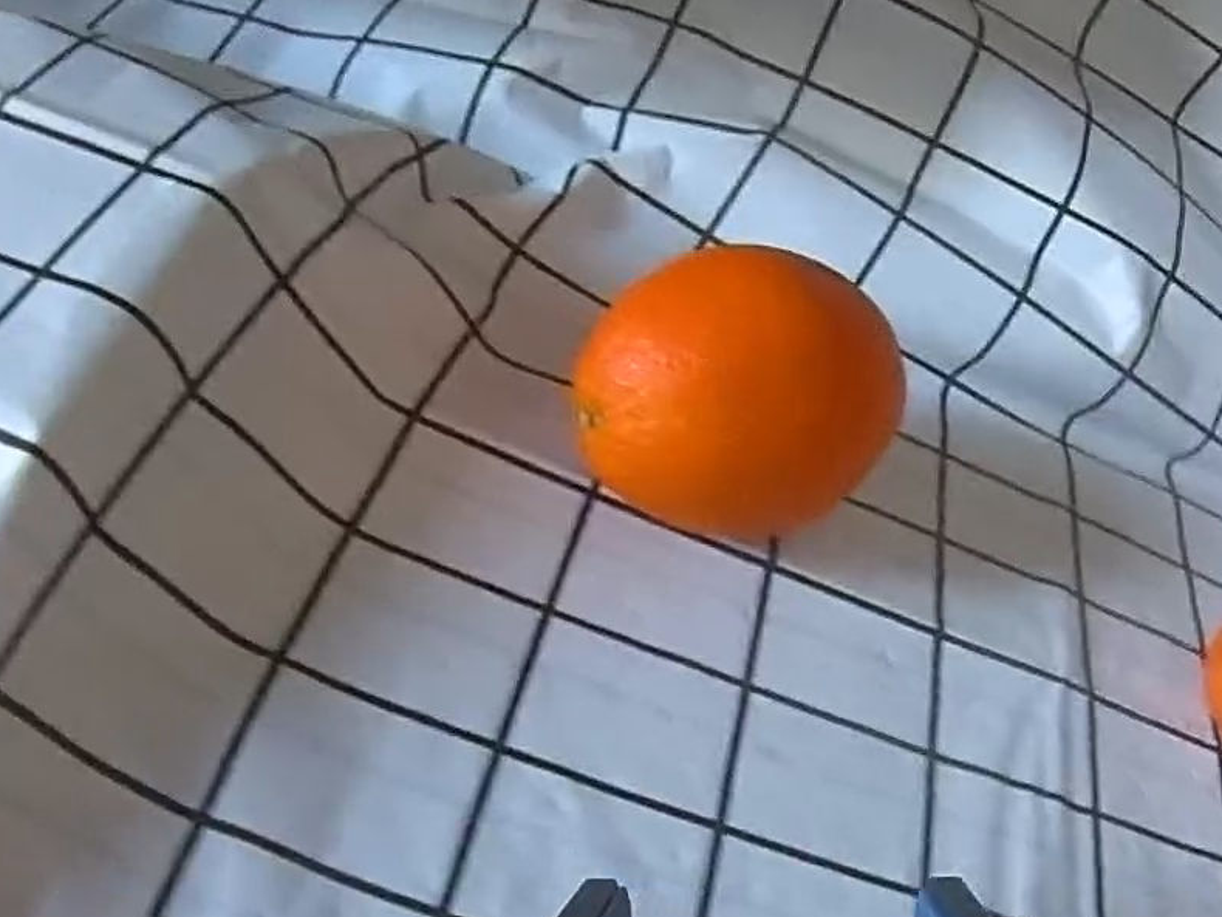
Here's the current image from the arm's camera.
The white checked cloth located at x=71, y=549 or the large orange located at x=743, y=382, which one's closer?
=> The white checked cloth
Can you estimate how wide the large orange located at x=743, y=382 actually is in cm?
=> 7.0 cm
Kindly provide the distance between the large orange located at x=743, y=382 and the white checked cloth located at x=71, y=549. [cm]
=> 13.9 cm
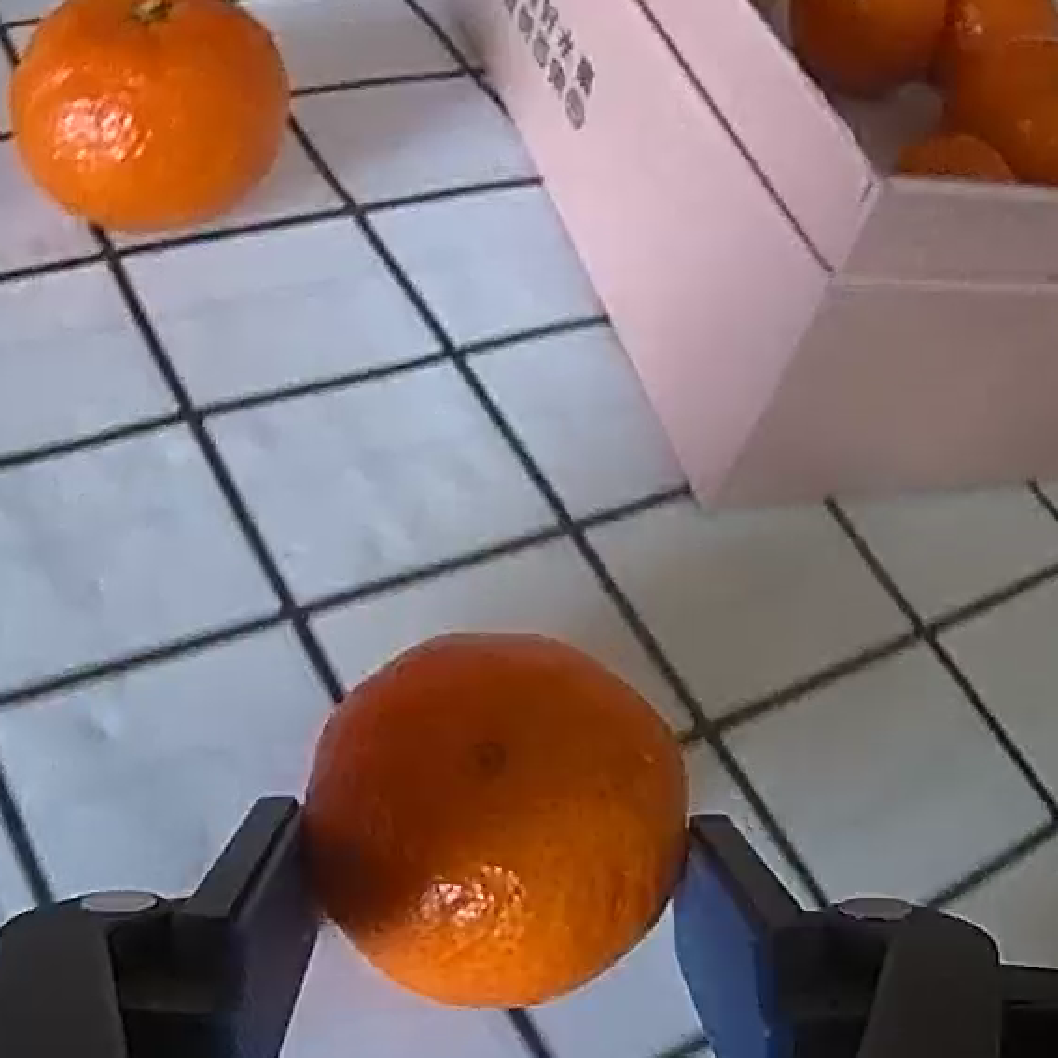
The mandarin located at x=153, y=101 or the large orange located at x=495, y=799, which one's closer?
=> The large orange
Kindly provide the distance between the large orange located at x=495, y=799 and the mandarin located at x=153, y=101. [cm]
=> 13.4 cm
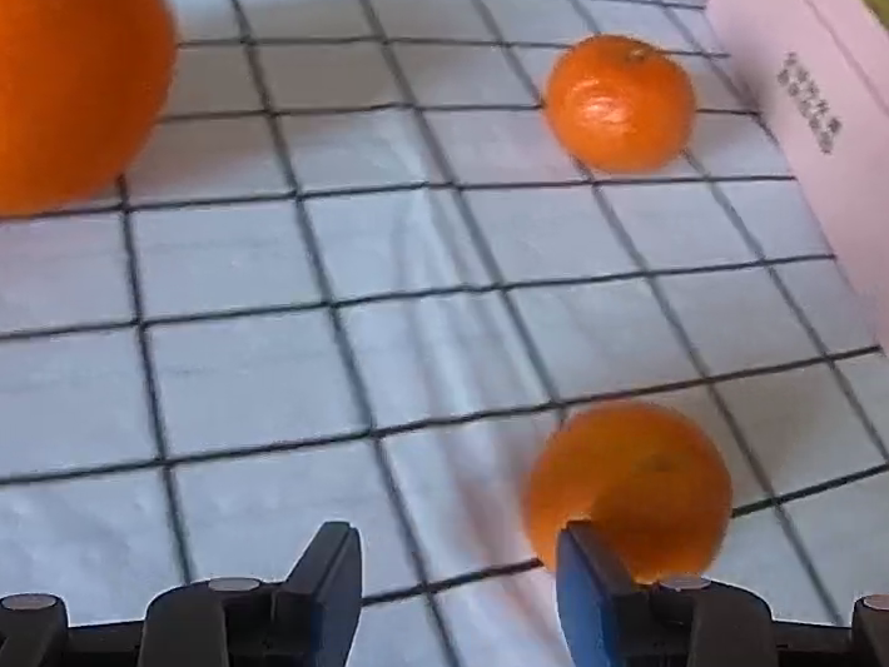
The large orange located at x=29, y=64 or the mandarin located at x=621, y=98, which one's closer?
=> The large orange
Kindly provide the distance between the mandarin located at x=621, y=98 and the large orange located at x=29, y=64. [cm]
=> 16.6 cm
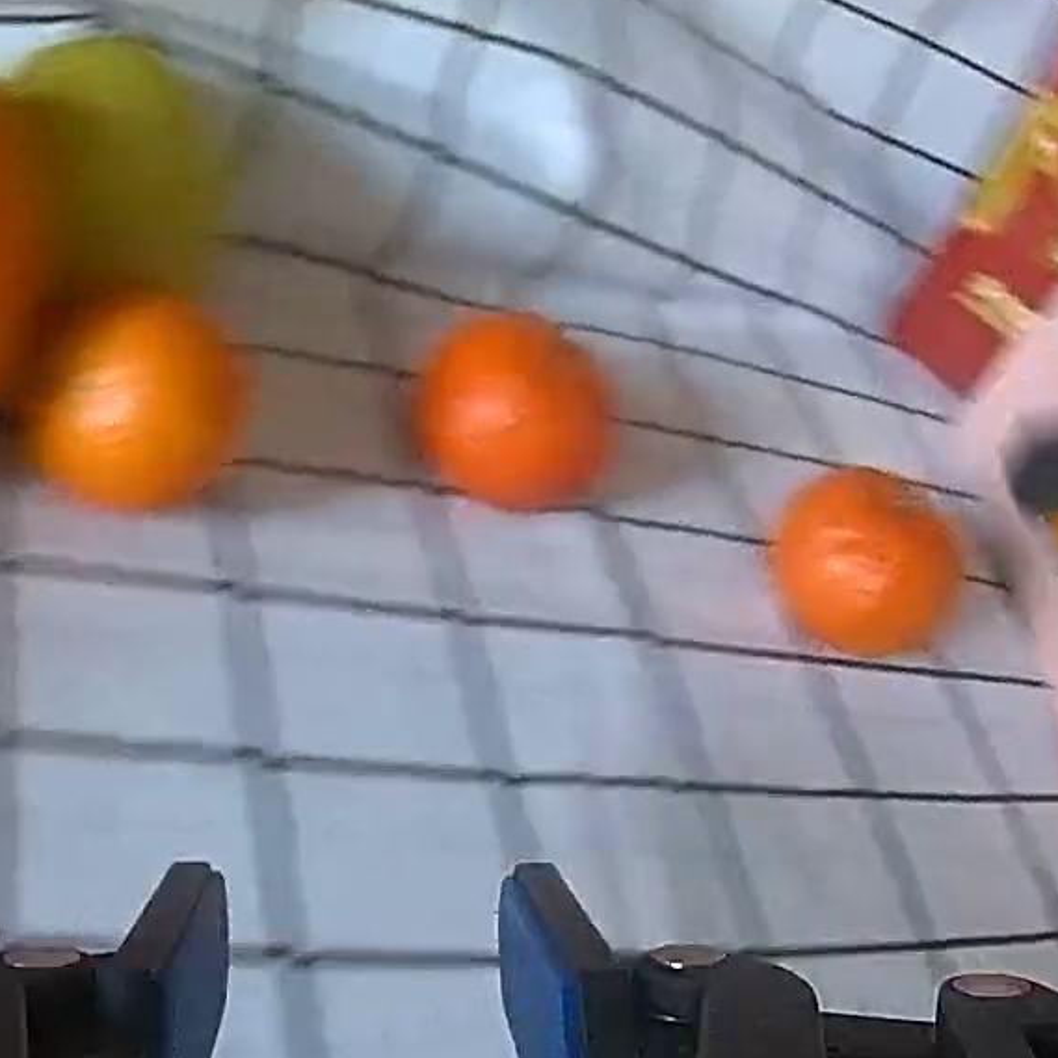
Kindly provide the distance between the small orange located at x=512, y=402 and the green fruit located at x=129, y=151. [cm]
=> 9.5 cm
